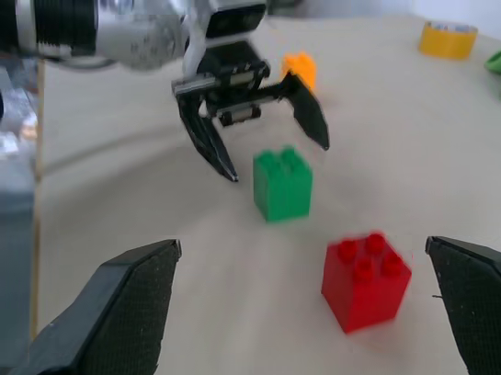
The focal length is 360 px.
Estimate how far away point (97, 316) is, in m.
0.06
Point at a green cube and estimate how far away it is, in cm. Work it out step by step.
Position in the image: (282, 175)
Endpoints: (283, 151), (283, 220)
Apparent size = 220 - 151 = 69 px
True size ~ 4.6 cm
Depth = focal length * true size / apparent size = 360 * 4.6 / 69 = 24.0 cm
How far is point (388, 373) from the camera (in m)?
0.17
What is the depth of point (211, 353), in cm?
17.3
